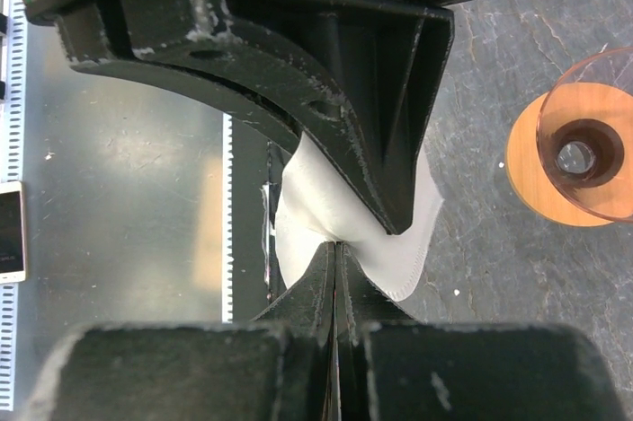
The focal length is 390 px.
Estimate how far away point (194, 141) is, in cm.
54.6
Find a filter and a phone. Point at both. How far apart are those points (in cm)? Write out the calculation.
Filter: pixel (403, 256), depth ≈ 16.7 cm
Phone: pixel (4, 231), depth ≈ 59.2 cm
Offset across the image ≈ 54.6 cm
Depth offset = 59.2 - 16.7 = 42.5 cm
Straight-line distance = √(offset across the image² + depth offset²) = √(54.6² + 42.5²) = 69.2 cm
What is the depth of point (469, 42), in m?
0.48
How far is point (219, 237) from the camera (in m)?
0.53
